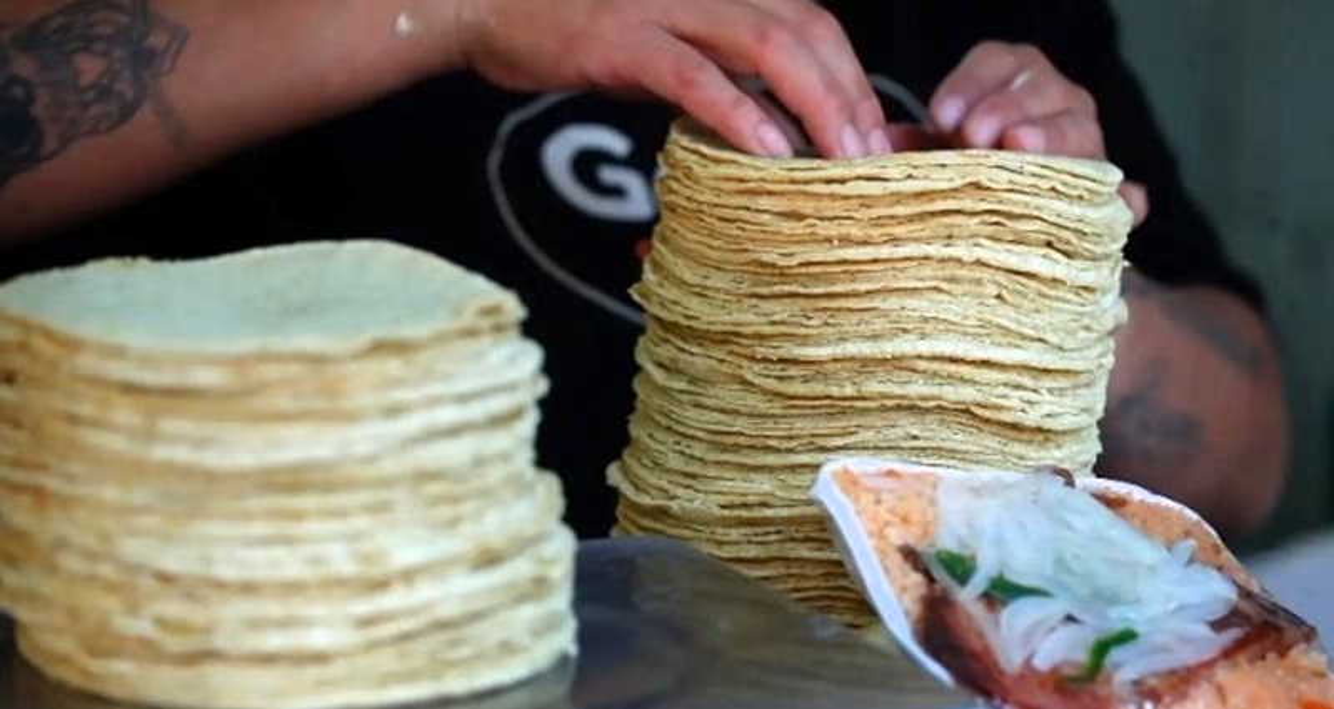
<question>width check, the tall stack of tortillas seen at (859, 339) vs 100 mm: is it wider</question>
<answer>Yes</answer>
